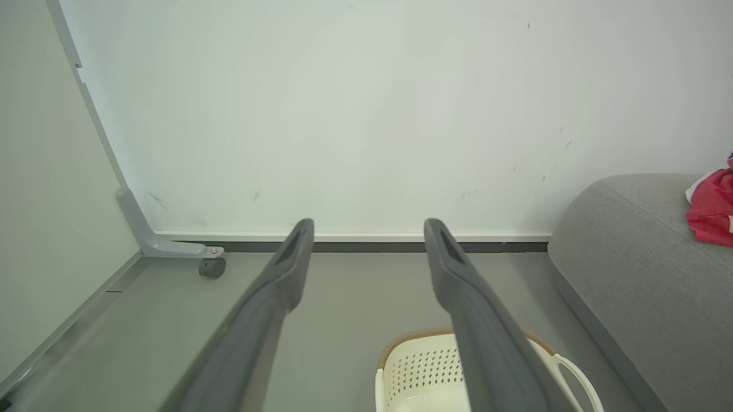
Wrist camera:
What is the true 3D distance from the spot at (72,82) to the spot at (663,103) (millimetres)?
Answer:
Looks like 1306 mm.
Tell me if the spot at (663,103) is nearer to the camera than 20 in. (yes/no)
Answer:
No
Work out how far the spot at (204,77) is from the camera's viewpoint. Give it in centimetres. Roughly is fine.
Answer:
It's roughly 57 cm from the lens.
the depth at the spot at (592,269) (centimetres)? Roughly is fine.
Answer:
56 cm, roughly.
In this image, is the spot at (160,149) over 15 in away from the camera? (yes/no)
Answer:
Yes
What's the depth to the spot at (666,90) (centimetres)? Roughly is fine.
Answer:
It's about 61 cm away.
